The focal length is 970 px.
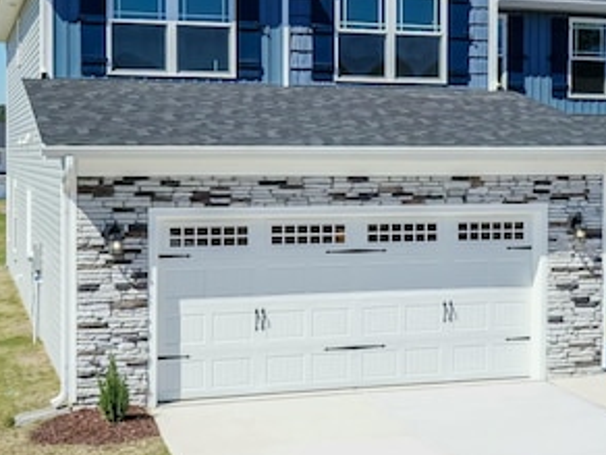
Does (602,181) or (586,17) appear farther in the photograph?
(586,17)

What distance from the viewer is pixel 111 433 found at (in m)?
11.1

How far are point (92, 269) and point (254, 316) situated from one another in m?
2.15

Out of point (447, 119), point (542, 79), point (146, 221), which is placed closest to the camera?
point (146, 221)

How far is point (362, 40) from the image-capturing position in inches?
617

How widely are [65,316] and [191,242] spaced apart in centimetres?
176

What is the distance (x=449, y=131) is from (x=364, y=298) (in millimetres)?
2586

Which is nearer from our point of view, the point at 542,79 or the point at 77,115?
the point at 77,115

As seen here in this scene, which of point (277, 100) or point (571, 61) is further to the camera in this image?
point (571, 61)

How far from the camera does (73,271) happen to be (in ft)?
38.3

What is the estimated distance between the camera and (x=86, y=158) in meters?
11.4

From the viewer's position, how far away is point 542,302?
13396 millimetres

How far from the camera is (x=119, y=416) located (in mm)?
11498

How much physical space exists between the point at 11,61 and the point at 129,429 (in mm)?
16658

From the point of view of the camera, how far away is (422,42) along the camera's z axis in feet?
52.1

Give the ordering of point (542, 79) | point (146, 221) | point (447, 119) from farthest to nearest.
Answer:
point (542, 79) → point (447, 119) → point (146, 221)

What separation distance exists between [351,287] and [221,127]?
271 cm

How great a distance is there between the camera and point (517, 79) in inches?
772

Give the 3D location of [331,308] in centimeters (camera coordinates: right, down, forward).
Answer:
(38, 105, 1283)

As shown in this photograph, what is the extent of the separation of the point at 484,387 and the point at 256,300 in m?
3.35

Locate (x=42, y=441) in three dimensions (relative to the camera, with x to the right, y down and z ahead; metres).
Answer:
(-2.84, 2.33, 10.96)

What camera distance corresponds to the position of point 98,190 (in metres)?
11.7

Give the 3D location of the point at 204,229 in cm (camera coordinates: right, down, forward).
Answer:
(-124, 2, 1234)
